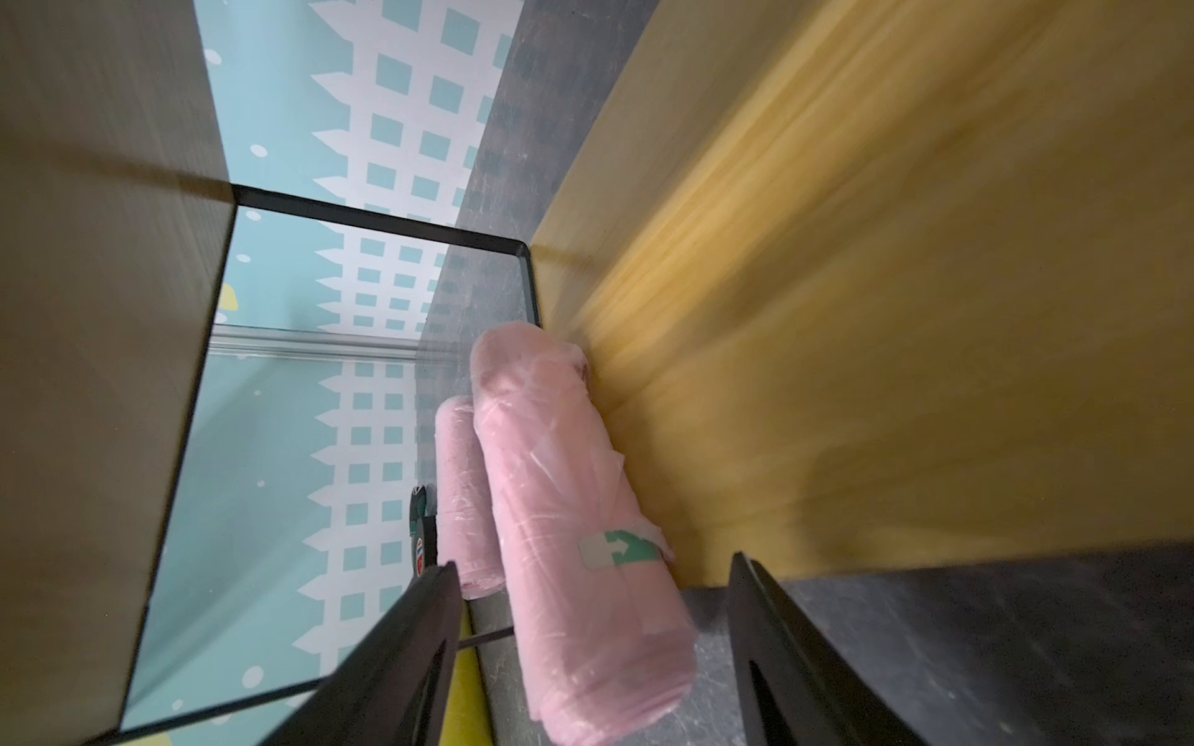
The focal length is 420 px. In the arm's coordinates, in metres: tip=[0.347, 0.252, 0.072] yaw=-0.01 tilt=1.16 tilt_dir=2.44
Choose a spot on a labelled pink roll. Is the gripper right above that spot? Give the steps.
Labelled pink roll: at (603, 623)
Spot straight below the gripper: (746, 566)
Offset right in the image ≈ -0.018 m
Offset up in the image ≈ -0.013 m
Image right, in the arm's axes = (cos(yaw), sin(yaw)) = (cos(-0.01), sin(-0.01)) = (1.000, -0.010)
Image up, in the arm's axes = (-sin(yaw), cos(yaw)) = (0.010, 1.000)
Move = offset right × image right + offset up × image up = -0.018 × (1.000, -0.010) + (-0.013) × (0.010, 1.000) = (-0.018, -0.013) m
New position = tip + move = (0.347, 0.252) + (-0.018, -0.013) = (0.329, 0.239) m
Length of the move = √((-0.018)² + (-0.013)²) = 0.022 m
Lined up (within 0.02 m)? 0.022 ≥ 0.02, so no
